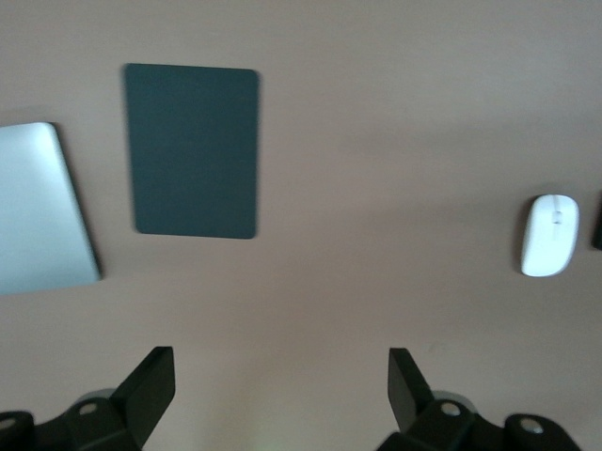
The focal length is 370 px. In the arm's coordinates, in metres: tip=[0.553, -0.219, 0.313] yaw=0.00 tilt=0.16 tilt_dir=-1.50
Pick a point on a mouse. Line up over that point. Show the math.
Mouse: at (552, 223)
Where the gripper would land: (292, 215)
Offset right in the image ≈ 0.328 m
Offset up in the image ≈ -0.012 m
Image right, in the arm's axes = (cos(yaw), sin(yaw)) = (cos(0.00), sin(0.00)) = (1.000, 0.000)
Image up, in the arm's axes = (-sin(yaw), cos(yaw)) = (0.000, 1.000)
Move = offset right × image right + offset up × image up = 0.328 × (1.000, 0.000) + (-0.012) × (0.000, 1.000) = (0.328, -0.012) m
Target = tip + move = (0.553, -0.219) + (0.328, -0.012) = (0.881, -0.231) m
Distance to move = √(0.328² + (-0.012)²) = 0.328 m
Lined up already (within 0.02 m)? 0.328 ≥ 0.02, so no
